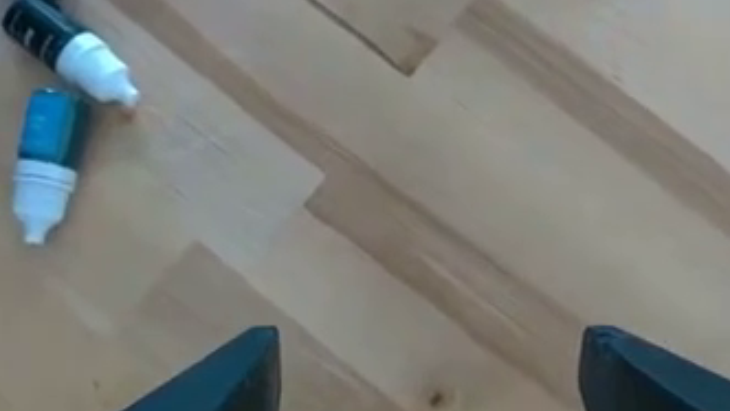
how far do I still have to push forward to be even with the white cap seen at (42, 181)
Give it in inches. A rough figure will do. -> 5 in forward.
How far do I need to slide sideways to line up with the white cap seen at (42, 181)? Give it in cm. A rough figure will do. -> Looks like 12 cm left.
